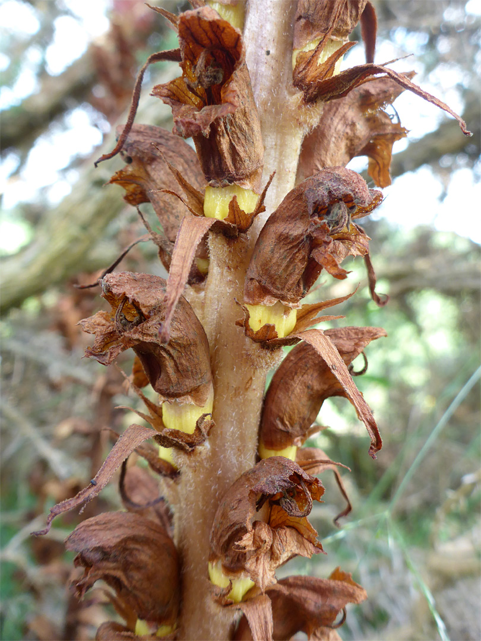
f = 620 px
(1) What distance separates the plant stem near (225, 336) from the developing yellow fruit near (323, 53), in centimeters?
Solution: About 3.8cm, straight-line.
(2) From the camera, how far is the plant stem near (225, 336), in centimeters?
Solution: Roughly 8.0cm from the viewpoint.
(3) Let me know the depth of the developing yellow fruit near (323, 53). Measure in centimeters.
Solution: The developing yellow fruit near (323, 53) sits about 7.8cm away.
